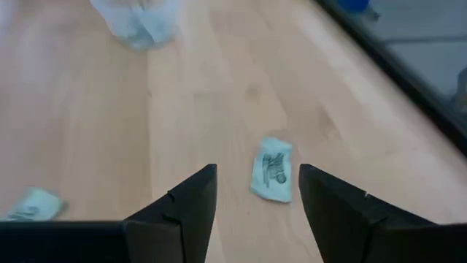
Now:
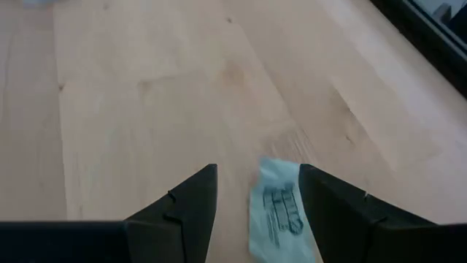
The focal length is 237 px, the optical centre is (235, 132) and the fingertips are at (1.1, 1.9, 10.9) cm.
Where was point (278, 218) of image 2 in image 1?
[270, 173]
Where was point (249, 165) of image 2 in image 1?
[256, 145]
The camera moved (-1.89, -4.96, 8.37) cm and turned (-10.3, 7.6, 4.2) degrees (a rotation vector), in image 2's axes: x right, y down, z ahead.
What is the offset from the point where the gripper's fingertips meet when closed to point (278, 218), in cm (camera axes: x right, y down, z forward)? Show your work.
In image 1: (270, 173)
Lens distortion: small
With the camera's turn undone = (270, 173) rotated by (10.3, -7.6, -4.2) degrees = (239, 128)
Parallax in y = 128 - 218 = -90 px
Pixels from centre = 128 - 132 = -4 px
Depth = (focal length * move down - pixels from centre * move ahead) / parallax = (237 * (-4.96) - (-4) * 8.37) / (-90) = (-1175.52 - (-33.48)) / (-90) = -1142.04 / (-90) = 12.7 cm
Right of the camera = (x - centre x) * depth / focal length = (278 - 235) * 12.7 / 237 = 2.3 cm
Down from the camera = (y - centre y) * depth / focal length = (218 - 132) * 12.7 / 237 = 4.6 cm
Offset = (right, down, depth) - fingertips = (2.3, 4.6, 12.7) - (1.1, 1.9, 10.9) = (1.2, 2.7, 1.8) cm
If I closed now, would that point be between the fingertips? no
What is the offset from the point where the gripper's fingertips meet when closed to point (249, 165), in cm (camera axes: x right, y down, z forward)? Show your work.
In image 1: (256, 145)
Lens distortion: small
With the camera's turn undone = (256, 145) rotated by (10.3, -7.6, -4.2) degrees = (224, 102)
Parallax in y = 102 - 165 = -63 px
Pixels from centre = 102 - 132 = -30 px
Depth = (focal length * move down - pixels from centre * move ahead) / parallax = (237 * (-4.96) - (-30) * 8.37) / (-63) = (-1175.52 - (-251.1)) / (-63) = -924.42 / (-63) = 14.7 cm
Right of the camera = (x - centre x) * depth / focal length = (249 - 235) * 14.7 / 237 = 0.9 cm
Down from the camera = (y - centre y) * depth / focal length = (165 - 132) * 14.7 / 237 = 2.0 cm
Offset = (right, down, depth) - fingertips = (0.9, 2.0, 14.7) - (1.1, 1.9, 10.9) = (-0.2, 0.1, 3.8) cm
If I closed now, would that point be between the fingertips? no
